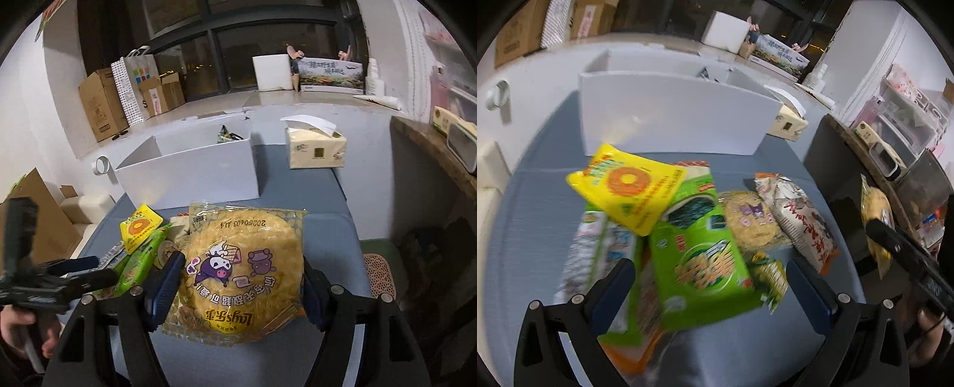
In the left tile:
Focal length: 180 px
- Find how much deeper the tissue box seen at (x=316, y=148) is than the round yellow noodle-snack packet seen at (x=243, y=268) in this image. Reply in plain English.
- The depth gap between the round yellow noodle-snack packet seen at (x=243, y=268) and the farther tissue box seen at (x=316, y=148) is 26.2 centimeters.
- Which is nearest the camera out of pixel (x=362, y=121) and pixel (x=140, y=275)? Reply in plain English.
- The nearer to the camera, of pixel (x=362, y=121) and pixel (x=140, y=275), is pixel (x=140, y=275).
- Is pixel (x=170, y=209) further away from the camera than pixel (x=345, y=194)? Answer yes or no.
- no
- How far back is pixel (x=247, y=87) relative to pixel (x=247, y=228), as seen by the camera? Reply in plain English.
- The depth offset of pixel (x=247, y=87) relative to pixel (x=247, y=228) is 77.1 centimeters.
